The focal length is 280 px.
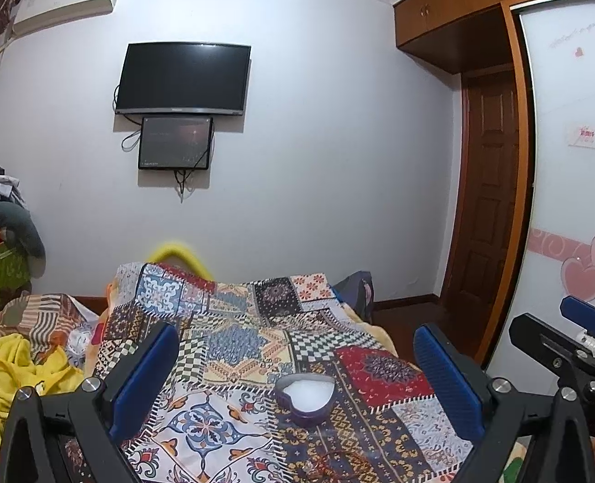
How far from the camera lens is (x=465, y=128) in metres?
1.866

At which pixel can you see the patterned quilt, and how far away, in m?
(222, 353), 0.501 m

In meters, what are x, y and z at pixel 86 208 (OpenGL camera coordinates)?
(-1.218, 0.194, -1.278)

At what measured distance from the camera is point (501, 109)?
149.9 cm

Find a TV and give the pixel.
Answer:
(183, 79)

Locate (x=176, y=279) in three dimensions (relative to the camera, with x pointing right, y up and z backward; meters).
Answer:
(-0.364, -0.114, -0.784)

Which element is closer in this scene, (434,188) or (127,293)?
(127,293)

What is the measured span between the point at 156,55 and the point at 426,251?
2370mm

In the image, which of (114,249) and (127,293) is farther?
(114,249)

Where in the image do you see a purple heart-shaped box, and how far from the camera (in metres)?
(305, 400), 0.378 metres

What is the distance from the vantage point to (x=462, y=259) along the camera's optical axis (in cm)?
197.7

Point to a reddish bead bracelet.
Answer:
(341, 465)

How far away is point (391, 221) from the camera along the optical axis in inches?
76.87

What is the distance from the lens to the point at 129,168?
4.350ft

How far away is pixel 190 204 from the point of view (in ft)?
4.896

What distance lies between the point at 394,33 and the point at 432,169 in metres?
1.134

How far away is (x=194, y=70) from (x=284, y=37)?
0.609 meters

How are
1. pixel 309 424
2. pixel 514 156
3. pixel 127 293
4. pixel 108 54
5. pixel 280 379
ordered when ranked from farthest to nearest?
pixel 514 156, pixel 108 54, pixel 127 293, pixel 280 379, pixel 309 424

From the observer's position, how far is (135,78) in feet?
3.778

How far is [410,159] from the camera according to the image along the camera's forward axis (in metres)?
1.894

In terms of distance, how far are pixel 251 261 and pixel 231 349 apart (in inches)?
46.53
